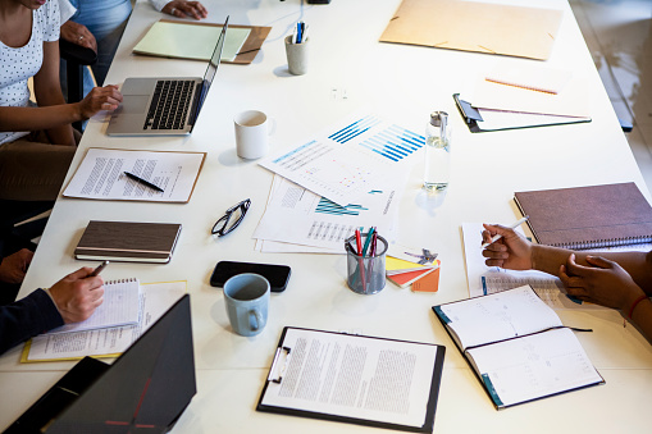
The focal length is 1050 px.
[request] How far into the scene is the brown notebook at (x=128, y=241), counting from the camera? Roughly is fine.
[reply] 2.1 m
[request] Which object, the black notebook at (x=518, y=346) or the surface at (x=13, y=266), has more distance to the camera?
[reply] The surface at (x=13, y=266)
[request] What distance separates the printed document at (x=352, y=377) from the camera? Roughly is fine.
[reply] 1.9 m
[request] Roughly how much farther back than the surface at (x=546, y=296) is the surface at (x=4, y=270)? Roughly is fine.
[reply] 0.3 m
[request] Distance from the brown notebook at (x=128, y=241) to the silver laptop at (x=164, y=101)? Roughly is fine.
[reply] 0.5 m
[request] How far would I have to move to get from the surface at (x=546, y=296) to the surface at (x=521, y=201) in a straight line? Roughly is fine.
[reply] 0.3 m
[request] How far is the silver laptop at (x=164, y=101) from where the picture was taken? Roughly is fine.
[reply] 2.6 m
